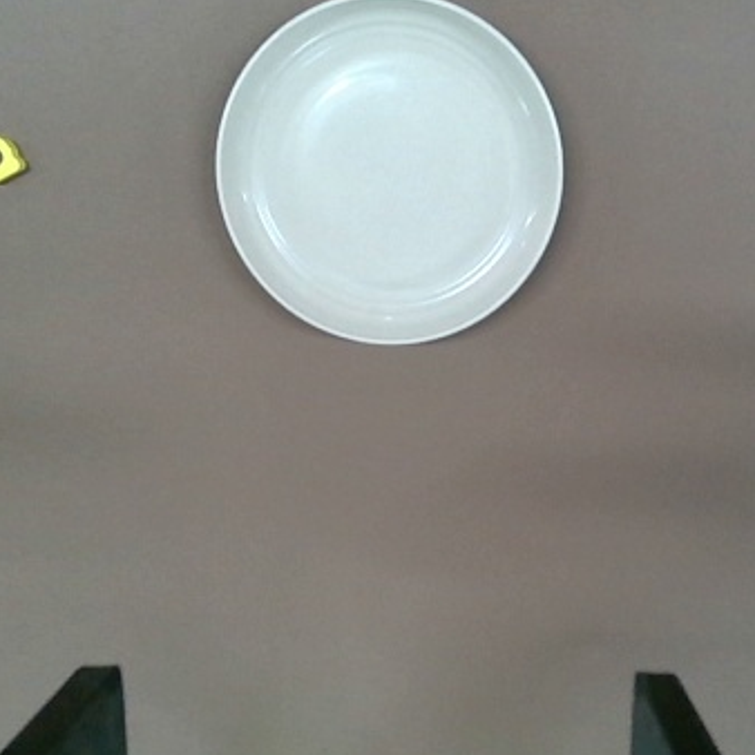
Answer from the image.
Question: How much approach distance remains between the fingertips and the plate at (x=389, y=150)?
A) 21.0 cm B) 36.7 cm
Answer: B

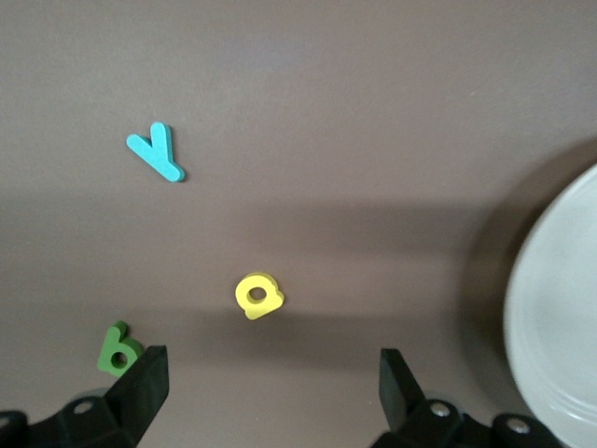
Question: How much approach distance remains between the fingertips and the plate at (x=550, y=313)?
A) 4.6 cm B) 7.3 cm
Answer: A

